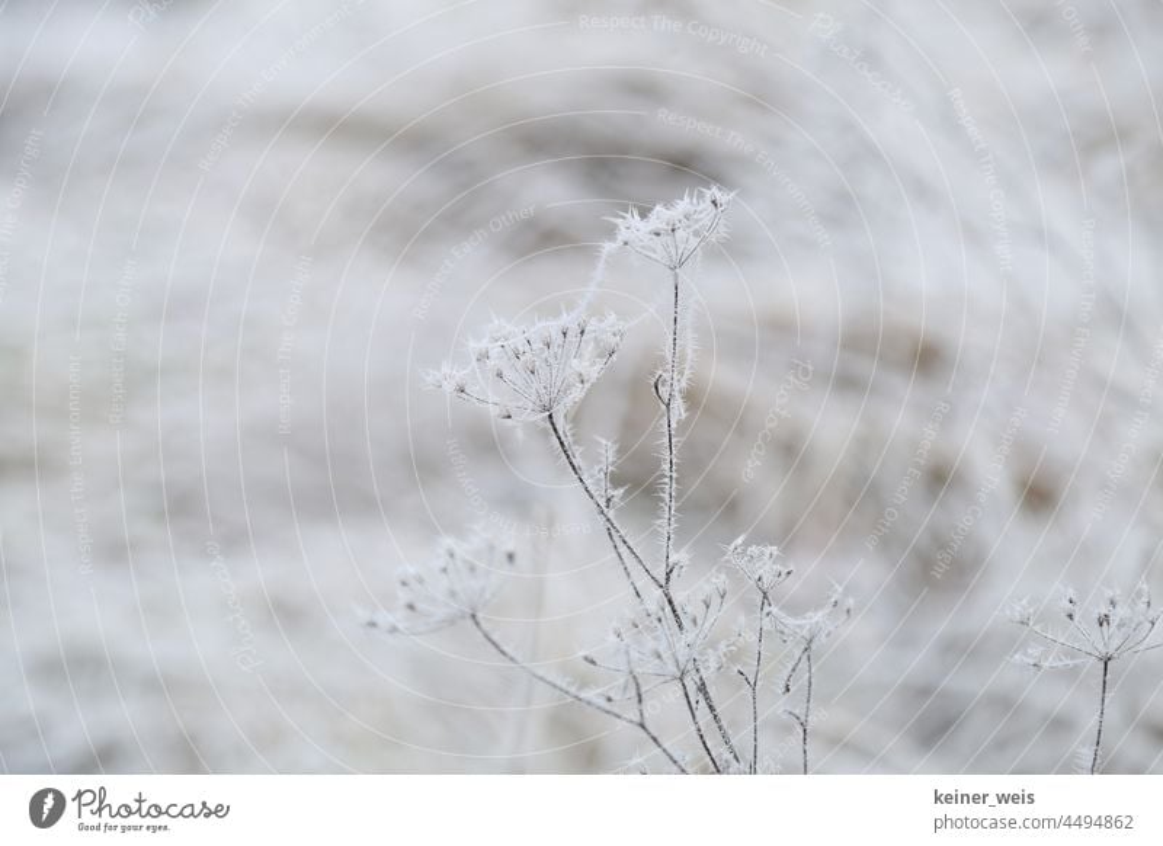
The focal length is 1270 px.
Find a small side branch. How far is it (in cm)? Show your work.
Position in the image: (577, 695)
Edge pixels: (470, 617), (688, 771)
Size in pixels = √((688 − 470)² + (771 − 617)²) = 267 px
Actual size ≈ 7.3 cm
Distance = focal length × actual size ÷ size in pixels = 1270 × 7.3 ÷ 267 = 34.7 cm
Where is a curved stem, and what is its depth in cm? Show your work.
Position in the image: (669, 435)
Edge pixels: (666, 583), (675, 269)
Size in pixels = √((675 − 666)² + (583 − 269)²) = 314 px
Actual size ≈ 9.7 cm
Distance = focal length × actual size ÷ size in pixels = 1270 × 9.7 ÷ 314 = 39.2 cm
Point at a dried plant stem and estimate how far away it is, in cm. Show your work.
Position in the image: (659, 586)
Edge pixels: (551, 415), (737, 760)
Size in pixels = √((737 − 551)² + (760 − 415)²) = 392 px
Actual size ≈ 11.6 cm
Distance = focal length × actual size ÷ size in pixels = 1270 × 11.6 ÷ 392 = 37.6 cm
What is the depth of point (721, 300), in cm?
45.7
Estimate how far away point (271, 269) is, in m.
0.449
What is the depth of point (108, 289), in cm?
44.1
